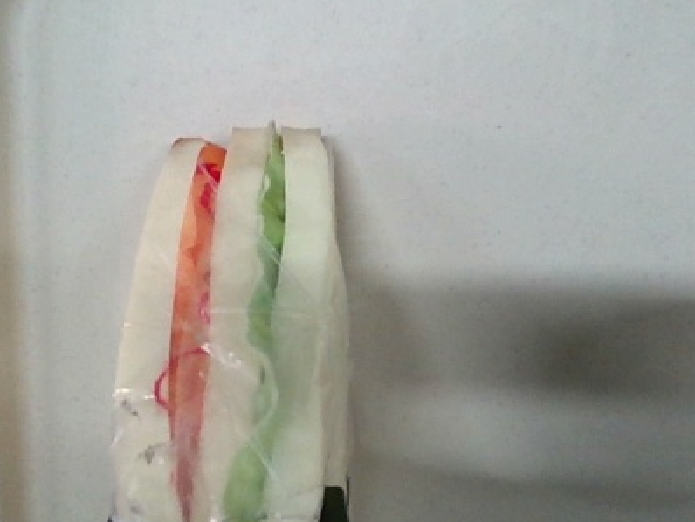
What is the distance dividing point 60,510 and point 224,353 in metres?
0.14

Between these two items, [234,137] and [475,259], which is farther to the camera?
[475,259]

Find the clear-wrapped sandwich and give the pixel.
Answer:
(236, 369)

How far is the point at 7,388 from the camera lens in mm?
214

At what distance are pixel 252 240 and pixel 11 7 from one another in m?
0.12

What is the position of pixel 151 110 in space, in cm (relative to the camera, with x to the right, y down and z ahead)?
(-6.0, -4.6, 20.3)

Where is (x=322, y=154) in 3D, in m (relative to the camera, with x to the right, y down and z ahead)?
(-0.007, -0.026, 0.168)

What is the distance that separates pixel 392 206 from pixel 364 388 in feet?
0.18

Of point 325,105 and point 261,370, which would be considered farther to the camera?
point 325,105

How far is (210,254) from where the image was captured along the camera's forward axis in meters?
0.14

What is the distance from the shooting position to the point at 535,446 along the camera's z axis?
0.20m

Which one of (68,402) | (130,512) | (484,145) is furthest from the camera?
(68,402)

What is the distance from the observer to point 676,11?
0.18 meters

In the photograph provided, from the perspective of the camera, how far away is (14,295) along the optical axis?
0.21 metres

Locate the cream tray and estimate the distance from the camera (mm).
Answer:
(549, 105), 189 mm

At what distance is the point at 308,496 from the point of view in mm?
126

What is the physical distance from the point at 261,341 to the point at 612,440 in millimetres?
115

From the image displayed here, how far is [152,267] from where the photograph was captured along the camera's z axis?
14.4cm

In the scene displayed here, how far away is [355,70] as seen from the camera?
0.637ft
